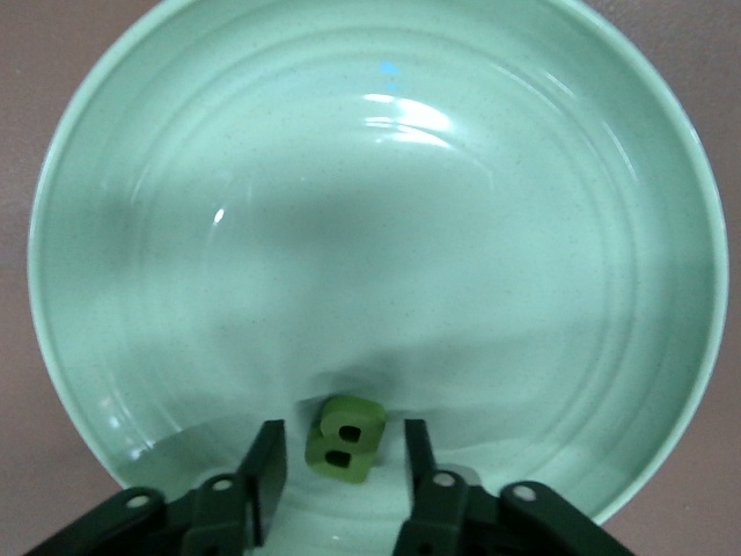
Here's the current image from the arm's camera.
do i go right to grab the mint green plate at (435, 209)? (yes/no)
yes
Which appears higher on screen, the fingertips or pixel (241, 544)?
the fingertips
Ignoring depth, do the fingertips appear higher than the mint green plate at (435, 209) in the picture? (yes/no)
no
